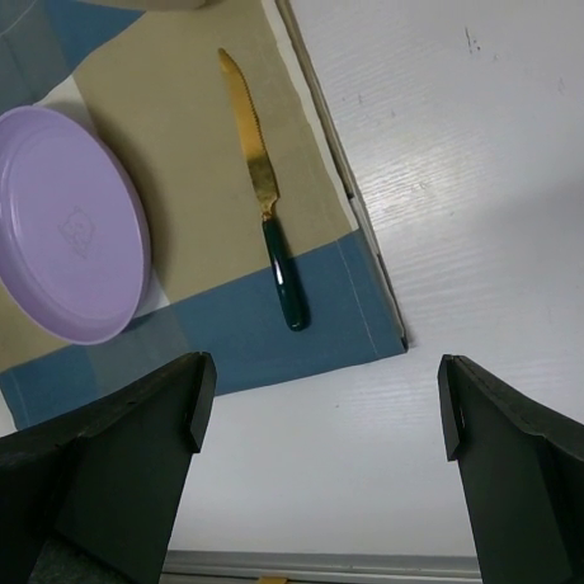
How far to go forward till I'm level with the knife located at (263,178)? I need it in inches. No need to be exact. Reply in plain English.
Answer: Ignoring sideways offset, the knife located at (263,178) is ahead of the fingertips along the gripper's axis by 8 inches.
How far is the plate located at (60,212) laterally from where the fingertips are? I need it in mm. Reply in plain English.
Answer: Relative to the jaws, the side-to-side position of the plate located at (60,212) is 244 millimetres to the left.
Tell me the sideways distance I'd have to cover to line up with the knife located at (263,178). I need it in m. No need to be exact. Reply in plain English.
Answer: The side-to-side move that centers the gripper on the knife located at (263,178) is 0.05 metres to the left.
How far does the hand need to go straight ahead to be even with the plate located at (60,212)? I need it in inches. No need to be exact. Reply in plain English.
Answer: In the pointing direction, the distance still to close between the jaws and the plate located at (60,212) is 10 inches.
